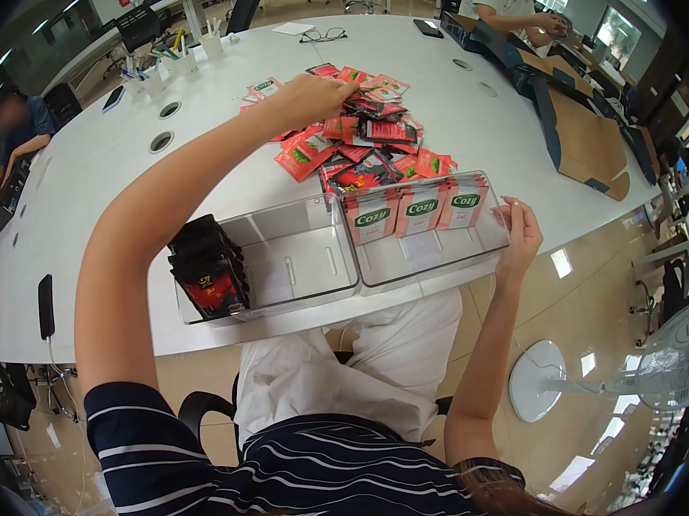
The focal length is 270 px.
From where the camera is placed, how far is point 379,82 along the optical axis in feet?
1.56

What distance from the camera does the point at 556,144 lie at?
400mm

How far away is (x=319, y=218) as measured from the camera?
356 mm

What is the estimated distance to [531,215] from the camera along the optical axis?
0.31 metres

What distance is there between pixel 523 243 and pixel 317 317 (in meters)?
0.30

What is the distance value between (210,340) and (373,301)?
22.8 cm

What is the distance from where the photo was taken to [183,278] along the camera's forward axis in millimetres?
248

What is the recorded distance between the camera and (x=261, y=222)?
0.35 meters

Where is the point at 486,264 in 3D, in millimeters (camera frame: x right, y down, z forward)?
(211, 10, 352)

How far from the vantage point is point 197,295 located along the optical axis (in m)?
0.26

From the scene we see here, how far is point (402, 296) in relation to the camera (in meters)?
0.34

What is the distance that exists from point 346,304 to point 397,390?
0.23 metres

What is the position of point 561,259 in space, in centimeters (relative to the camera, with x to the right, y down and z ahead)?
(131.2, 1.1, 118.8)

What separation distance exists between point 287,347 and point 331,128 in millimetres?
416

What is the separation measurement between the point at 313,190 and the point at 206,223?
175 millimetres

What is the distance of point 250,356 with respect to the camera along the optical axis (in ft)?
1.67

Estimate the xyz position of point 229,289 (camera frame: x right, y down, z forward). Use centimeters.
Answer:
(-12.8, 3.5, 27.2)
